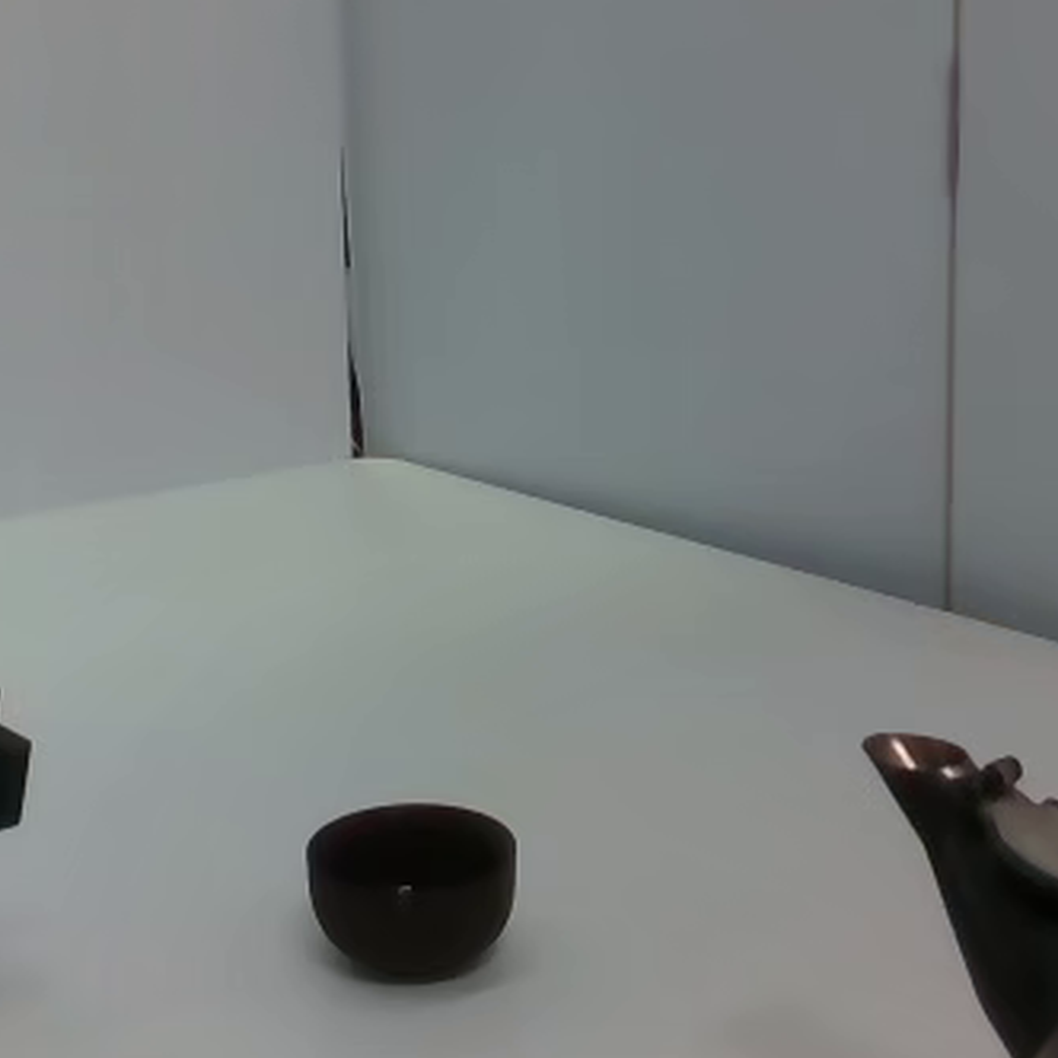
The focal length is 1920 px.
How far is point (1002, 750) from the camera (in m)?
0.588
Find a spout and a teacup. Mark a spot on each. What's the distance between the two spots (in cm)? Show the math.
Spout: pixel (967, 836), depth ≈ 32.4 cm
Teacup: pixel (412, 884), depth ≈ 47.7 cm
Difference across the image ≈ 9.0 cm
Depth difference = 47.7 - 32.4 = 15.3 cm
Total distance = sqrt(difference across the image^2 + depth difference^2) = sqrt(9.0^2 + 15.3^2) = 17.8 cm
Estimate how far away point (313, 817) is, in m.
0.562
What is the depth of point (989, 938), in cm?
31.8
